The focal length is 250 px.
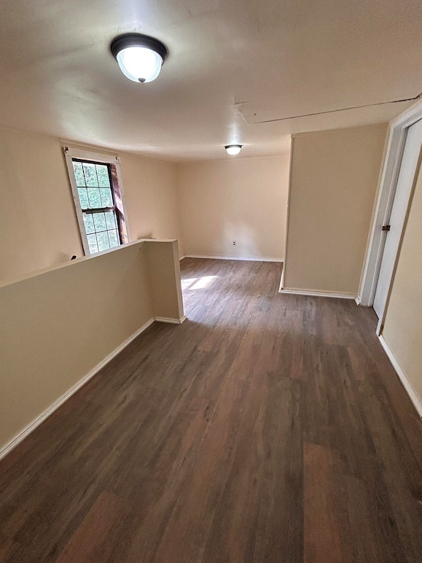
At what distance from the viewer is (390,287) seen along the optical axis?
2.56 metres

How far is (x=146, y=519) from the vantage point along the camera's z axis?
1.24 m

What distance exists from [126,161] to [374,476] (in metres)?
4.80

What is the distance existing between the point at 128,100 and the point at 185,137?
56.9 inches

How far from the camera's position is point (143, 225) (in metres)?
4.79

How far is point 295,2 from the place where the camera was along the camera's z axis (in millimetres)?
957

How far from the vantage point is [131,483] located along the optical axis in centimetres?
140

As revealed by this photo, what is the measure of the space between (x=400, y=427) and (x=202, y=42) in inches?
98.8

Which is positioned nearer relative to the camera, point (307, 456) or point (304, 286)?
point (307, 456)

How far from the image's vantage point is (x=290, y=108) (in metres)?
2.21

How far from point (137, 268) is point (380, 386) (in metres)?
2.55

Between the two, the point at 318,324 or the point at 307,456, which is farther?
the point at 318,324

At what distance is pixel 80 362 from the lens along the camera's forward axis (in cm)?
218

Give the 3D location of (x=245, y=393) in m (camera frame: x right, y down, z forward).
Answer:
(0.28, 0.92, 2.05)

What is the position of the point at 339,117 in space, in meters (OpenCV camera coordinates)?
(1.27, -1.63, 2.62)

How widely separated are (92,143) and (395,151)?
11.9ft

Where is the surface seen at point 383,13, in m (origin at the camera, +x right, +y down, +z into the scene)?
(0.66, -1.03, 1.03)

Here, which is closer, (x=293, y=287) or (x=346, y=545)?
(x=346, y=545)

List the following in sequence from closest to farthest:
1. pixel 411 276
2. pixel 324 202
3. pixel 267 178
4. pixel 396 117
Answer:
pixel 411 276 < pixel 396 117 < pixel 324 202 < pixel 267 178

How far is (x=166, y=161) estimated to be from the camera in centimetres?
547

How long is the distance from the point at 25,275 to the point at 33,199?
1.47 meters

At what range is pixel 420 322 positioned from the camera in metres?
1.95

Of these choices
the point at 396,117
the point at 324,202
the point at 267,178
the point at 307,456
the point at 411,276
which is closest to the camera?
the point at 307,456
